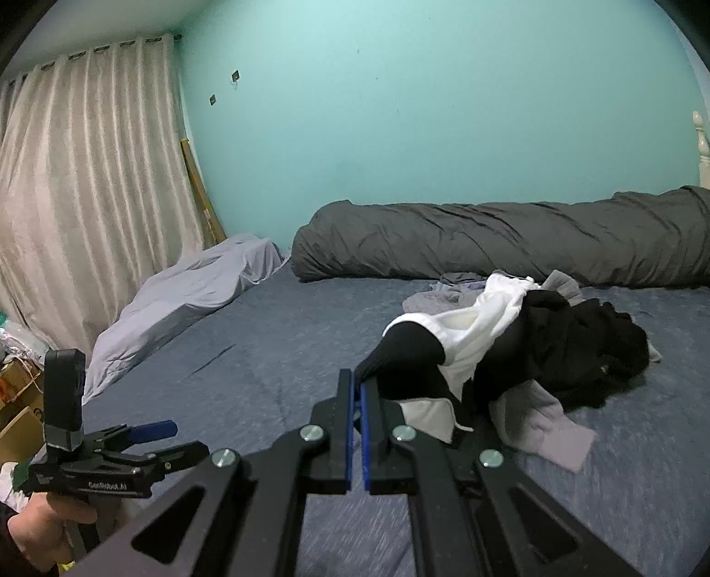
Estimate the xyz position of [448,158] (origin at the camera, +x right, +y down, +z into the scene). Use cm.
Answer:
(34.9, -49.2, 94.1)

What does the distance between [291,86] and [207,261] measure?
1024 mm

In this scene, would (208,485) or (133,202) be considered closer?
(208,485)

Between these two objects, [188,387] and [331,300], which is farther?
[331,300]

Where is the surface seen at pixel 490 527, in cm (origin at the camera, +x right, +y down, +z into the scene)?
(3.4, 5.8, 4.4)

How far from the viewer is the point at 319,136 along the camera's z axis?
1.17m

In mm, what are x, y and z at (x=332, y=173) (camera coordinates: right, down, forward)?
(-102, -533, 1225)

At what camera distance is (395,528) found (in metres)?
0.25

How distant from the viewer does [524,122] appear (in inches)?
28.43

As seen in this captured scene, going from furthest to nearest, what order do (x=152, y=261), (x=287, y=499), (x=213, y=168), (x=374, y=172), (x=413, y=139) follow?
(x=213, y=168) → (x=152, y=261) → (x=374, y=172) → (x=413, y=139) → (x=287, y=499)

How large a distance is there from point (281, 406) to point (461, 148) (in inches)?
39.55

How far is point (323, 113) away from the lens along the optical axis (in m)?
1.10

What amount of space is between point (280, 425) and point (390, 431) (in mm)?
451

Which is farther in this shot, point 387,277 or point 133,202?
point 133,202

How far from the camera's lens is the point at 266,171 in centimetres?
142.1

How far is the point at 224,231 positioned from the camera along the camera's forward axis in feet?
6.08

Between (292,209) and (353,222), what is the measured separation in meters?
0.58

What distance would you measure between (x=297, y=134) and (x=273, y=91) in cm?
30.9

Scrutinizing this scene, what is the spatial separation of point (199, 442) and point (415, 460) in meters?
0.18

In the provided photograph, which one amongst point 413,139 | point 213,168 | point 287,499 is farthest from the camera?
point 213,168

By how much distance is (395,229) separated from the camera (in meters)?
0.91

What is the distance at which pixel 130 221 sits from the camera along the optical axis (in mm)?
1262

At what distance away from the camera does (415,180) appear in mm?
1050
